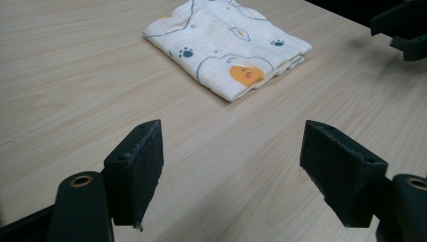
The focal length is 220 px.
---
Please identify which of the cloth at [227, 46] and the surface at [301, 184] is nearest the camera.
The surface at [301, 184].

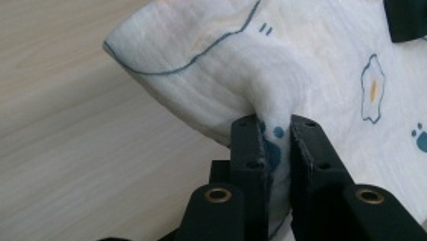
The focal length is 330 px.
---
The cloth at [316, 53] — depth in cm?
About 12 centimetres.

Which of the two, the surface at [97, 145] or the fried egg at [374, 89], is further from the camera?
The surface at [97, 145].

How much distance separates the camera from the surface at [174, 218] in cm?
About 24 centimetres.

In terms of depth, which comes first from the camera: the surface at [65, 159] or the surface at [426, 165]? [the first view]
The surface at [65, 159].

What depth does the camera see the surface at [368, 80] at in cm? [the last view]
About 13 centimetres.

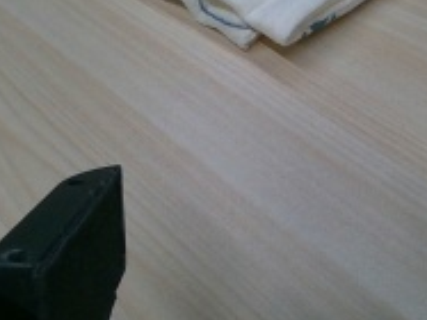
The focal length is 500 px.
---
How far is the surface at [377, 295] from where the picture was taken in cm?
About 12 centimetres.

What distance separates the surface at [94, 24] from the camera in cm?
About 20 centimetres.

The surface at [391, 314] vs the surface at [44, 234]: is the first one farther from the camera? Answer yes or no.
Yes.

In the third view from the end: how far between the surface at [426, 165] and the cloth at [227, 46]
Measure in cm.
About 21 centimetres.

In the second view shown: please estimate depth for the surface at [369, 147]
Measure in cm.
About 13 centimetres.

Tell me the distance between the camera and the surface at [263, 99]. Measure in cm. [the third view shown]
About 17 centimetres.

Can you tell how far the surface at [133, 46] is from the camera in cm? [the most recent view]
About 19 centimetres.

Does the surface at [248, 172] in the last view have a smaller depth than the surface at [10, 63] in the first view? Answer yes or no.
Yes.

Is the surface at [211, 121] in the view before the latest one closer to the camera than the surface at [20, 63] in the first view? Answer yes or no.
Yes.

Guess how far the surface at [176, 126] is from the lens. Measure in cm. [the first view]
About 17 centimetres.

